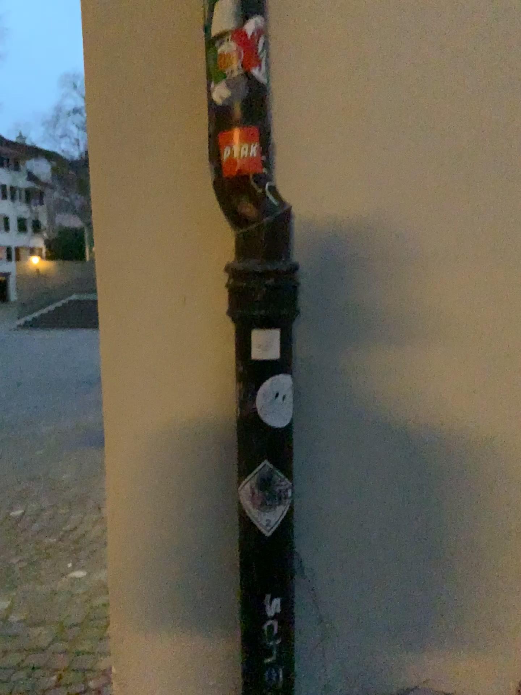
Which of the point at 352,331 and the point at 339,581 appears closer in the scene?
the point at 352,331

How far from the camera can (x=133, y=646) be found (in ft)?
3.84

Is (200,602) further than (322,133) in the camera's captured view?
Yes

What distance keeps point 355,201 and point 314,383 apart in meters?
0.33

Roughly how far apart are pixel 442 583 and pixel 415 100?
2.86 feet

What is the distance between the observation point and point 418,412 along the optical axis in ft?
3.45

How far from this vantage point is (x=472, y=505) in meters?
1.06

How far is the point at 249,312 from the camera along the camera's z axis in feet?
3.12

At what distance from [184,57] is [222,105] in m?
0.17

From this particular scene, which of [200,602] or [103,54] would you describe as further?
[200,602]

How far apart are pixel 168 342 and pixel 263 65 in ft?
1.64

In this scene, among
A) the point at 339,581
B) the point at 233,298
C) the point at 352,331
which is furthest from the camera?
the point at 339,581

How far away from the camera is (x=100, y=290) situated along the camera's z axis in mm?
1096

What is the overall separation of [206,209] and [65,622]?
7.48 feet

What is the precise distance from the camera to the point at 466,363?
1.03m

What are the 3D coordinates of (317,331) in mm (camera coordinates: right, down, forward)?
(106, -16, 1062)

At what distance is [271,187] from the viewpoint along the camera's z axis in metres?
0.97

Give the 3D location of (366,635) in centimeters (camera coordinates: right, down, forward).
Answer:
(21, 58, 113)

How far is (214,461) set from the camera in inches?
43.5

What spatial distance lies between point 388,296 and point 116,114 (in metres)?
0.58

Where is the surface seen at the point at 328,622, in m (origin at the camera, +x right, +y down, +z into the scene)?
(0.14, 0.56, 1.14)

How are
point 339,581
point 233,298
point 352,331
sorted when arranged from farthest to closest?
1. point 339,581
2. point 352,331
3. point 233,298

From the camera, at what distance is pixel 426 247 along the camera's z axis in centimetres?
101
